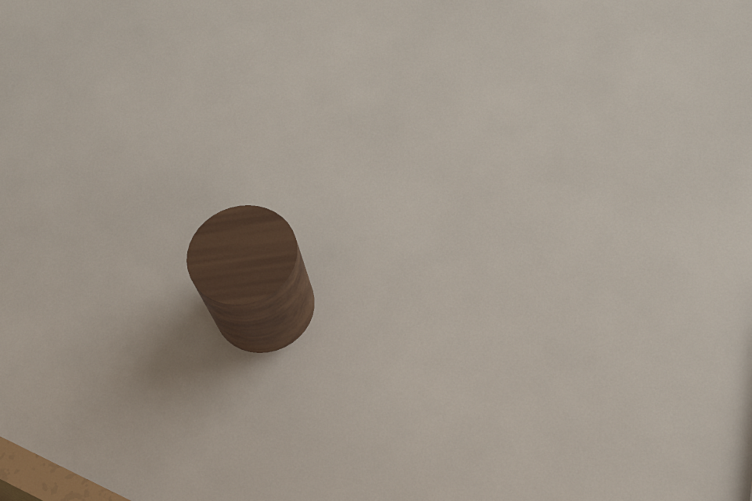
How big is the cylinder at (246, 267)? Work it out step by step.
True size ≈ 5.7 cm
Endpoints: (226, 209), (274, 350)
Apparent size = √((274 − 226)² + (350 − 209)²) = 149 px
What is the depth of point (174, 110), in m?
0.447
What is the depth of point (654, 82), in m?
0.433
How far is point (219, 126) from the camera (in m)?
0.442
